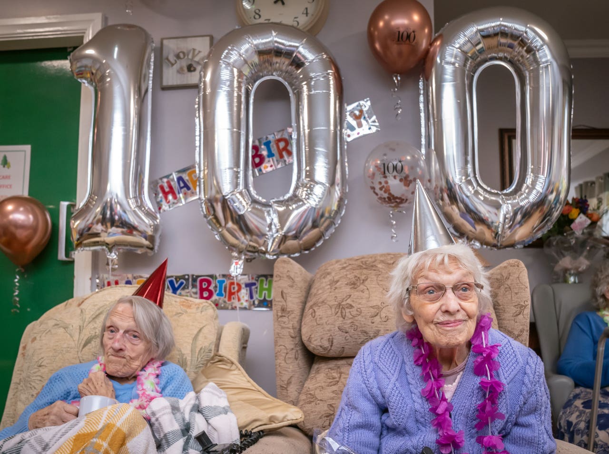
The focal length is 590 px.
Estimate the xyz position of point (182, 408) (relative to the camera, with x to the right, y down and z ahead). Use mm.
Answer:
(-349, 519, 1694)

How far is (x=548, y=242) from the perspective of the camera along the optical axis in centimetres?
333

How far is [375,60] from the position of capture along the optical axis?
9.27 ft

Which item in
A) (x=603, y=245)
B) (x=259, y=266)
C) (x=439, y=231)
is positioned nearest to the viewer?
(x=439, y=231)

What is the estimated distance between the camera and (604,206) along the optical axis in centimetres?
364

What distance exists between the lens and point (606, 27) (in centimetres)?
371

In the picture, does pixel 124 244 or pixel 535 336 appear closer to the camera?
pixel 124 244

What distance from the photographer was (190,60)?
114 inches

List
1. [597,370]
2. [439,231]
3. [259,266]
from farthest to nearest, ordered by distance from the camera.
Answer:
[259,266], [597,370], [439,231]

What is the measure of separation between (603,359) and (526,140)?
956mm

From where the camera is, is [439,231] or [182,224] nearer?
[439,231]

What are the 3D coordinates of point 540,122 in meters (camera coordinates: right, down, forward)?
(0.96, -0.42, 2.41)

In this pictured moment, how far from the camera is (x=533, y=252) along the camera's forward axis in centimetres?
365

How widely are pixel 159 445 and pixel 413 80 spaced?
1974 mm

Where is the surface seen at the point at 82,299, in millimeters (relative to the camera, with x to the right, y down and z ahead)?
(-800, 262, 2135)

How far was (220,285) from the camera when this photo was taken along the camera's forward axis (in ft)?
9.14

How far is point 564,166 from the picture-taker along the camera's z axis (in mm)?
2400

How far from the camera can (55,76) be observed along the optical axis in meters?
3.19

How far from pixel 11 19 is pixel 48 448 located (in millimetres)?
2477

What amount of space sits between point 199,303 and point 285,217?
51 cm

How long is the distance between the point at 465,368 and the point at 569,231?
2116mm

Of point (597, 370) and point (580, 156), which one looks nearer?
point (597, 370)

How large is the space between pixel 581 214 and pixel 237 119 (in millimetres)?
2045
